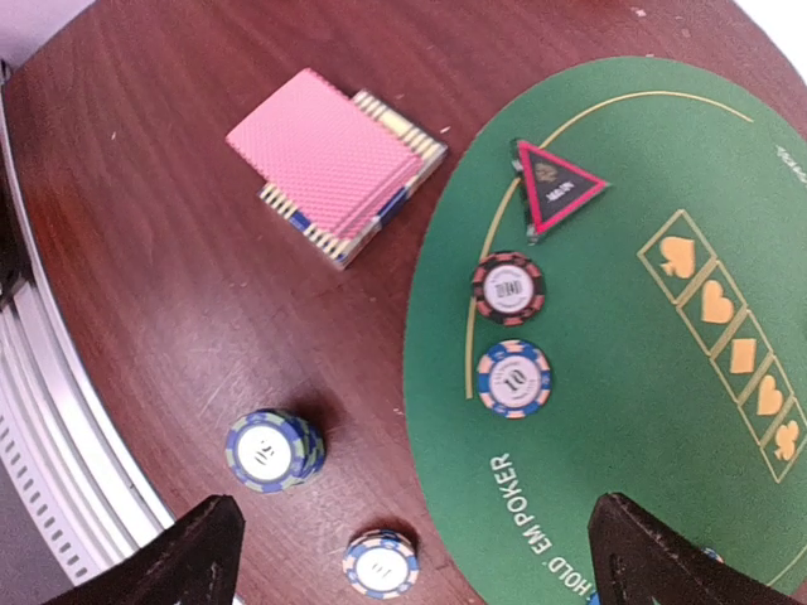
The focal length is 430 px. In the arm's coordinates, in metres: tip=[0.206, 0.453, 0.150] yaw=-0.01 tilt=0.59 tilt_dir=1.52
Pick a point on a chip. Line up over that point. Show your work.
Chip: pixel (513, 374)
Spot straight below the gripper: (410, 441)
Error right in the image: about 0.057 m
Error up in the image: about 0.036 m
Image right, in the arm's axes = (cos(yaw), sin(yaw)) = (cos(-0.01), sin(-0.01)) = (1.000, -0.010)
Image up, in the arm's axes = (-sin(yaw), cos(yaw)) = (0.010, 1.000)
Move = error right * image right + error up * image up = 0.057 * (1.000, -0.010) + 0.036 * (0.010, 1.000) = (0.057, 0.035) m
Target = tip + move = (0.206, 0.453) + (0.057, 0.035) = (0.263, 0.488) m
Length of the move = sqrt(0.057^2 + 0.035^2) = 0.067 m
Lined up before the move (within 0.02 m)? 0.067 >= 0.02, so no
